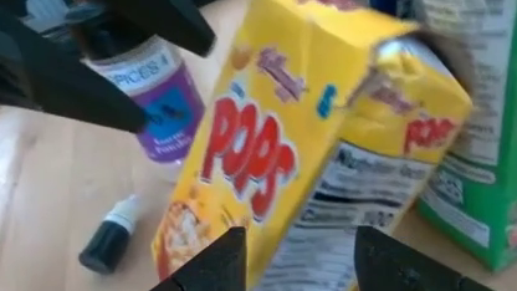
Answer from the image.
If a horizontal line swept up the image from its bottom edge, which would it touch first, the purple-labelled bottle seen at (x=155, y=101) or the small dark bottle seen at (x=107, y=244)? Answer: the small dark bottle
To tow the small dark bottle seen at (x=107, y=244) toward the nearer side edge of the picture, do you pull it right? Answer: no
To drag the small dark bottle seen at (x=107, y=244) toward the centre of the photo, which way should it be pulled, right or left? Answer: right
